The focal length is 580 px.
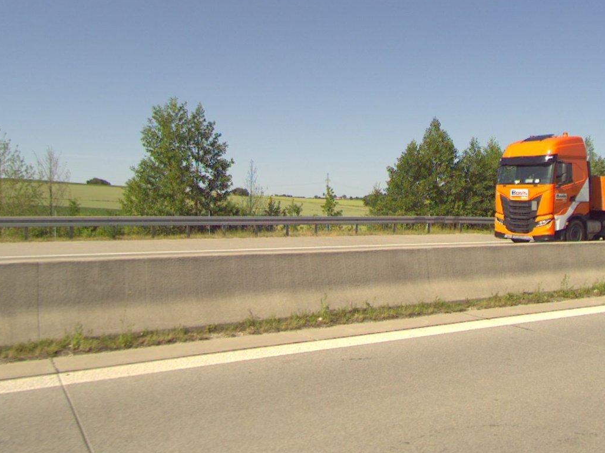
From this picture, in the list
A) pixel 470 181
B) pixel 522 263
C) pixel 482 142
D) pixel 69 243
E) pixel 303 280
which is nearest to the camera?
pixel 303 280

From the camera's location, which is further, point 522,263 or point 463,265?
point 522,263

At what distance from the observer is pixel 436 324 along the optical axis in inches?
264

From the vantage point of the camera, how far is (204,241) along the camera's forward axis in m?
18.0

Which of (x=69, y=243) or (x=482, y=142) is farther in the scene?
(x=482, y=142)

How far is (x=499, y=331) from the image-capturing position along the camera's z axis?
6.42 meters

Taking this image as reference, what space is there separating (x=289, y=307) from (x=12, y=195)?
17.6 metres

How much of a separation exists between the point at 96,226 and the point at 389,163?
17857mm

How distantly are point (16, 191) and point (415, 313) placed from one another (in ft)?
63.9

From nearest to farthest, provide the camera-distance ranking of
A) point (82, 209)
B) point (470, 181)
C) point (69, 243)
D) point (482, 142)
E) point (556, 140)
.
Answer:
1. point (69, 243)
2. point (556, 140)
3. point (82, 209)
4. point (470, 181)
5. point (482, 142)

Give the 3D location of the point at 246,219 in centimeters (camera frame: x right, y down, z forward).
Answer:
(-212, -26, 2218)

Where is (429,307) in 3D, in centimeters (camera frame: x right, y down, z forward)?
(167, 102, 769)

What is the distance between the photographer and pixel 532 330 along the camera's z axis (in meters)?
6.50

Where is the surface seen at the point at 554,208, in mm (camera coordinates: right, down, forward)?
(8942, -625, 20488)

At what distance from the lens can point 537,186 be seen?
2091cm

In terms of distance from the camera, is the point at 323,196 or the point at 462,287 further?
the point at 323,196

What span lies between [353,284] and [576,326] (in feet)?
8.79

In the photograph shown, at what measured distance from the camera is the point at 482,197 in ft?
107

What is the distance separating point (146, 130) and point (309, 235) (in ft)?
29.5

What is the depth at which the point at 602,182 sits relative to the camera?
20.7 metres

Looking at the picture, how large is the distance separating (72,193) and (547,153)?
60.6 ft

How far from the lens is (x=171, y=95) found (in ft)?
81.0

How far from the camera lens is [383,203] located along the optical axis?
1282 inches
